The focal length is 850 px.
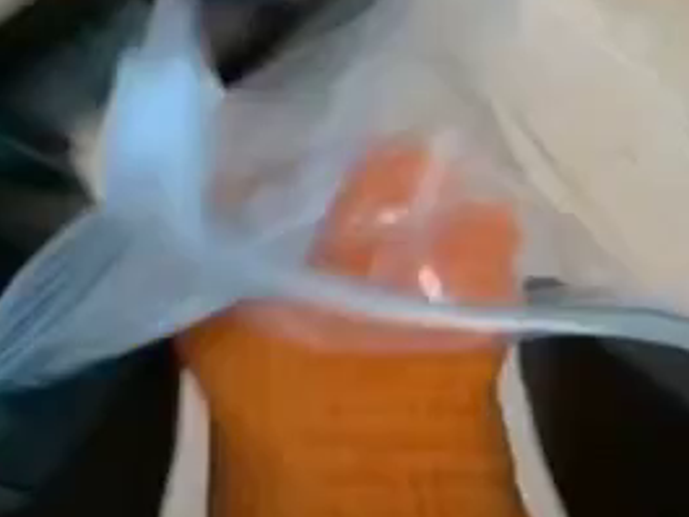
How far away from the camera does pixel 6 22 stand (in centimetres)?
10.0

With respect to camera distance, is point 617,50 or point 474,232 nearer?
point 474,232

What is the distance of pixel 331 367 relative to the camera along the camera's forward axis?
9.5 cm

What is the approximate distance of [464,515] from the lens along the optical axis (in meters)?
0.09

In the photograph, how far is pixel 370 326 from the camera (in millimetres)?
96

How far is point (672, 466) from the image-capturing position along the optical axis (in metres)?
0.08

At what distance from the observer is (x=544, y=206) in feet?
0.84

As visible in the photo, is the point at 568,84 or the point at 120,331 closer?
the point at 120,331

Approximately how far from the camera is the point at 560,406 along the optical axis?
3.90 inches

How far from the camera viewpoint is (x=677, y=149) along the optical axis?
9.87 inches

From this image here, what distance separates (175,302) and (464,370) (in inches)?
1.30

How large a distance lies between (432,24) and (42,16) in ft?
0.75

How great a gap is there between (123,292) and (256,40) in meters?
0.04

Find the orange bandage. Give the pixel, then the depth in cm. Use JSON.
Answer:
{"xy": [347, 429], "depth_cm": 9.3}

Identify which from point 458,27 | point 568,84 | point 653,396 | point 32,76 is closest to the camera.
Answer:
point 653,396

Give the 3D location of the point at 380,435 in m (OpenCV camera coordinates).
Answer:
(0.004, 0.019, 0.093)

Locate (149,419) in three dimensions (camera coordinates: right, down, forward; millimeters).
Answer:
(-20, 16, 85)

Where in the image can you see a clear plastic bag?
[230, 183]
